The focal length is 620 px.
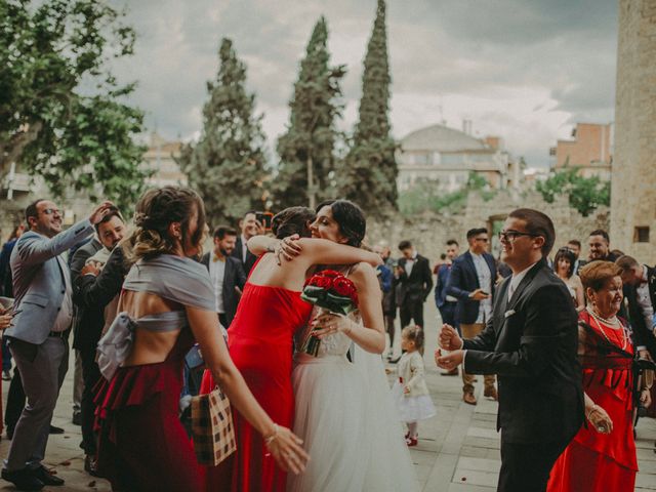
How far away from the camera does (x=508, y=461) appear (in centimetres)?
288

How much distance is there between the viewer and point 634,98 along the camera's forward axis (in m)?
18.7

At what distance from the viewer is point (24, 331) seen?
4.29 m

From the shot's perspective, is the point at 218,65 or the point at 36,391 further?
the point at 218,65

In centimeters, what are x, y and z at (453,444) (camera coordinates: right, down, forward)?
(115, 181, 569)

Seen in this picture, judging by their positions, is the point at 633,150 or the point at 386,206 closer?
the point at 633,150

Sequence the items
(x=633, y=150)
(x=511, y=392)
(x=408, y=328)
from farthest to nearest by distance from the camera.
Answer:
(x=633, y=150) > (x=408, y=328) > (x=511, y=392)

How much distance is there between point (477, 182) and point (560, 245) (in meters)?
33.9

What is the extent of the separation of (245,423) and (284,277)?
28.2 inches

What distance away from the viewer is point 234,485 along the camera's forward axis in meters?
2.94

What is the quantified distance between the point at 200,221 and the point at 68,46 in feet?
56.0

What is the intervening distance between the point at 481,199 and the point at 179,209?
37.7 metres

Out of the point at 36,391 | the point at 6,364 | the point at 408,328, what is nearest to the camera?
the point at 36,391

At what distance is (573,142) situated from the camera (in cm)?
7294

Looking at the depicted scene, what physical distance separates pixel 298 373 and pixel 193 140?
35664 mm

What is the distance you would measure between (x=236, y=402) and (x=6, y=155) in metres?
18.0

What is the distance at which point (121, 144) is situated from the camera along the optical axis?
719 inches

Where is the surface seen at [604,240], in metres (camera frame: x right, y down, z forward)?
(3.17, -0.06, 7.15)

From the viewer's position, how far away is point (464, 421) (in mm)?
6488

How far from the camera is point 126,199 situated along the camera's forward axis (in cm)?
1878

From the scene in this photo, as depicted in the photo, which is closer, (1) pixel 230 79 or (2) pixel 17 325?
(2) pixel 17 325

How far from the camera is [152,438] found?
7.68 ft

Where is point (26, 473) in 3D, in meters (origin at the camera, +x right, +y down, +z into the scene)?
(-2.01, 1.51, 4.15)
